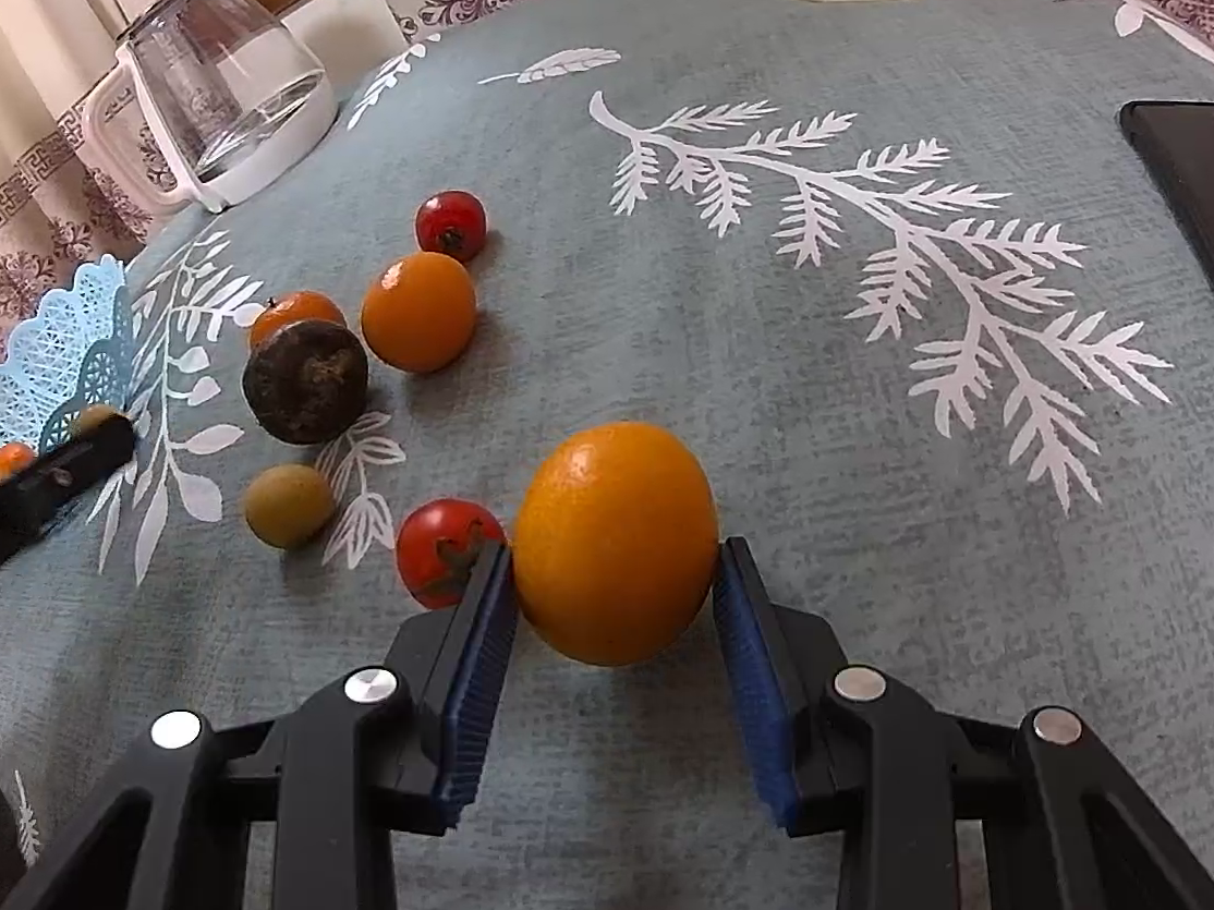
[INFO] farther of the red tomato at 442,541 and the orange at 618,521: red tomato
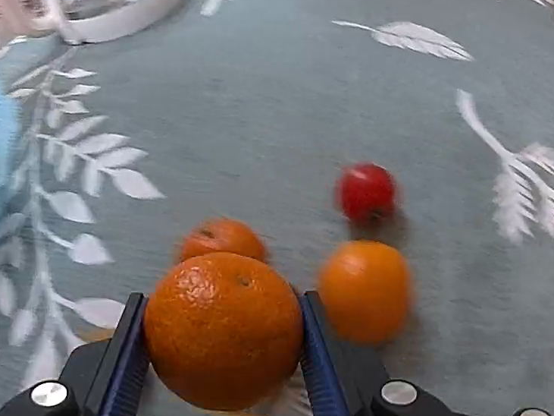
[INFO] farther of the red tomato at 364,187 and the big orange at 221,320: red tomato
